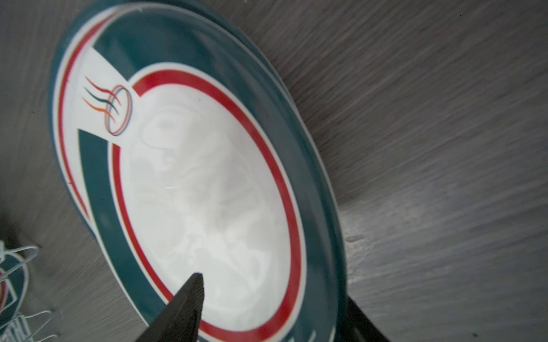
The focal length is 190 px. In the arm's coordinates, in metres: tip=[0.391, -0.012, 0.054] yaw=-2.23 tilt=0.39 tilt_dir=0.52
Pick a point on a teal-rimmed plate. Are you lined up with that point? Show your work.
Teal-rimmed plate: at (201, 183)
Going straight down, the gripper lands at: (276, 257)
Gap right in the image ≈ -0.052 m
Gap up in the image ≈ 0.033 m
Image right, in the arm's axes = (cos(yaw), sin(yaw)) = (cos(-2.23), sin(-2.23)) = (-0.612, -0.790)
Image up, in the arm's axes = (-sin(yaw), cos(yaw)) = (0.790, -0.612)
Move = gap right × image right + gap up × image up = -0.052 × (-0.612, -0.790) + 0.033 × (0.790, -0.612) = (0.058, 0.021) m
Goal = tip + move = (0.391, -0.012) + (0.058, 0.021) = (0.449, 0.009) m
Length of the move = √(0.058² + 0.021²) = 0.062 m
Lined up (within 0.02 m)? 0.062 ≥ 0.02, so no
